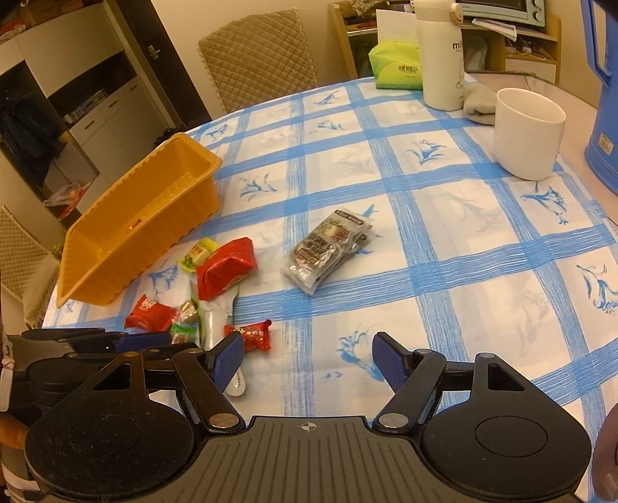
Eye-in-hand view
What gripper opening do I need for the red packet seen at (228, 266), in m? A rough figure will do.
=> I'd say 0.04 metres.
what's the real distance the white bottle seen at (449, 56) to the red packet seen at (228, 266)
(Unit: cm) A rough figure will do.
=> It's about 40 centimetres.
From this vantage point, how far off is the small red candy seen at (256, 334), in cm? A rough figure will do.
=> The depth is 22 centimetres.
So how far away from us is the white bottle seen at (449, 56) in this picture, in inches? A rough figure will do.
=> Close to 11 inches.
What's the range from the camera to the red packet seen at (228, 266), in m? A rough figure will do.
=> The depth is 0.25 metres.
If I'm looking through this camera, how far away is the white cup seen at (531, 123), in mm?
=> Roughly 187 millimetres from the viewpoint.
